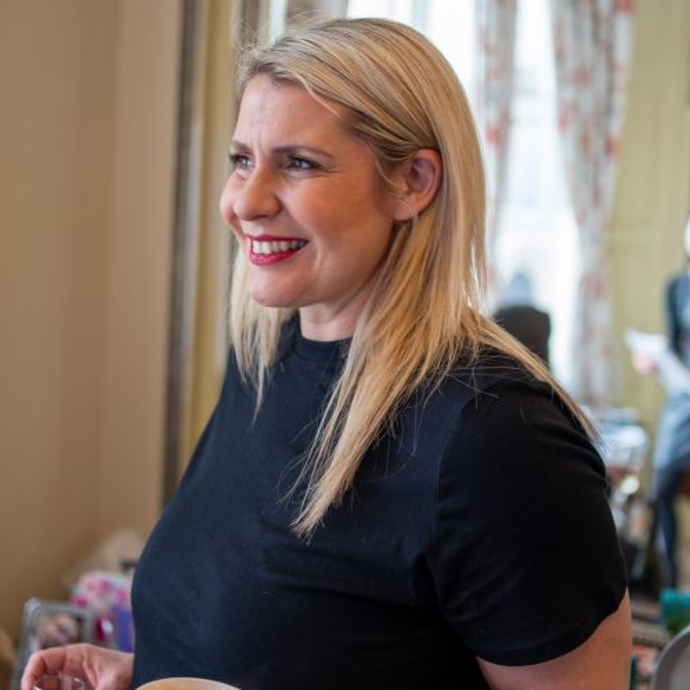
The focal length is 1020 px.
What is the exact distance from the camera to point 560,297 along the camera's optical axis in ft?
7.58

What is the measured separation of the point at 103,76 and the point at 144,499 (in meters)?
1.15

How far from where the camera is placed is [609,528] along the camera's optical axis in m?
0.88

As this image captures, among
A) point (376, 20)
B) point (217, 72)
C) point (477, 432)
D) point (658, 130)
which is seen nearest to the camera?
point (477, 432)

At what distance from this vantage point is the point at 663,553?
229 centimetres

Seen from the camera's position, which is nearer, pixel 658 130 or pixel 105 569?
pixel 658 130

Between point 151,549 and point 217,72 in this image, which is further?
point 217,72

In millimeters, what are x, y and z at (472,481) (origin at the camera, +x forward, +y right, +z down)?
(870, 108, 116)

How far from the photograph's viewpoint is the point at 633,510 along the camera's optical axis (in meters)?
2.29

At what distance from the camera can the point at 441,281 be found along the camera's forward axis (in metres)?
1.04

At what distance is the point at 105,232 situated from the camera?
9.02 feet

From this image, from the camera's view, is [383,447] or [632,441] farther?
[632,441]

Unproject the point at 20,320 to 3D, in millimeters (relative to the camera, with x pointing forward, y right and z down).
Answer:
(2424, -766, -59)

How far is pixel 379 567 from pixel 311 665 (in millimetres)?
113

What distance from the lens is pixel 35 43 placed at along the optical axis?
238cm

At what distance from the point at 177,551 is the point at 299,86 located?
19.8 inches

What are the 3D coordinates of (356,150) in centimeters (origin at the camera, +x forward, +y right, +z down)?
(101, 1, -19)

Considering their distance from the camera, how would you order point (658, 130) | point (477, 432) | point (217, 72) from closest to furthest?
point (477, 432) < point (658, 130) < point (217, 72)

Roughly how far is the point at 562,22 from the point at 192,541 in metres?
1.61

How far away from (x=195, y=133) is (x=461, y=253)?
1773 mm

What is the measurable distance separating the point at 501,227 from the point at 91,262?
3.56 feet

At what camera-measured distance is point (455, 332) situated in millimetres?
1004

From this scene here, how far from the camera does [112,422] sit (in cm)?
284
